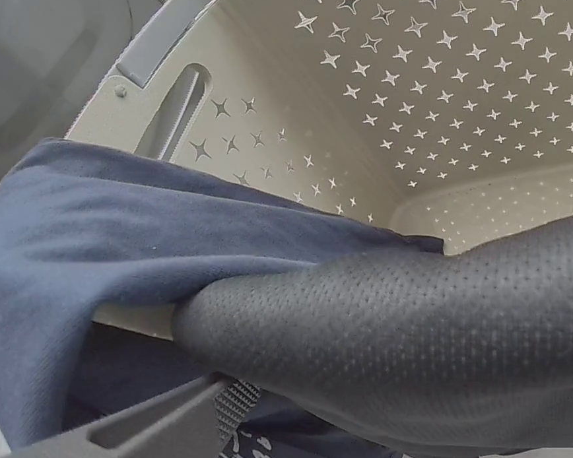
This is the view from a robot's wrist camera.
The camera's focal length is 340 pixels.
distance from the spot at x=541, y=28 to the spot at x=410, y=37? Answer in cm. 10.6 centimetres.
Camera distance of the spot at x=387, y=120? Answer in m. 0.319 metres.
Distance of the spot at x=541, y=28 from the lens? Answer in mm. 181 millimetres.
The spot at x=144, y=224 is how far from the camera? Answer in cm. 13.1 centimetres.
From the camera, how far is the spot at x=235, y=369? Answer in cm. 8.2 centimetres.
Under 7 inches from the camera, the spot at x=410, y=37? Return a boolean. False
